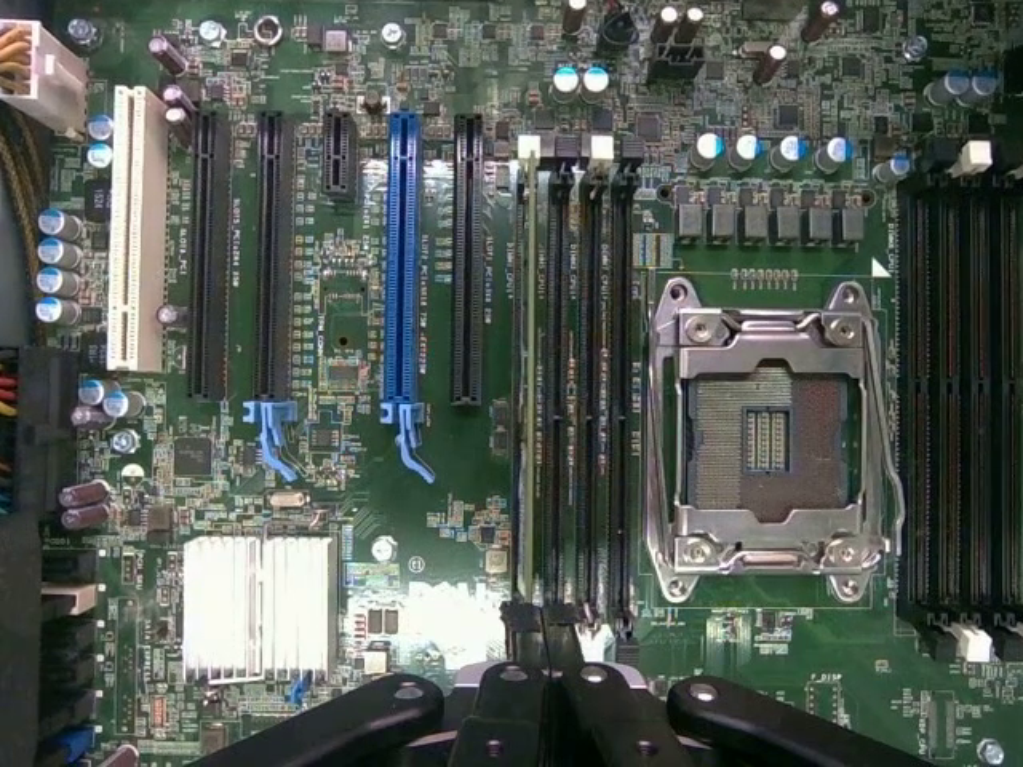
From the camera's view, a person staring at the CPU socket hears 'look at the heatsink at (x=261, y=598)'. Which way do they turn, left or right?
left
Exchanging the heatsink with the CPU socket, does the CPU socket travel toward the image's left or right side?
left
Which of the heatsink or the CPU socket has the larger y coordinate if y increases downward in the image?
the heatsink
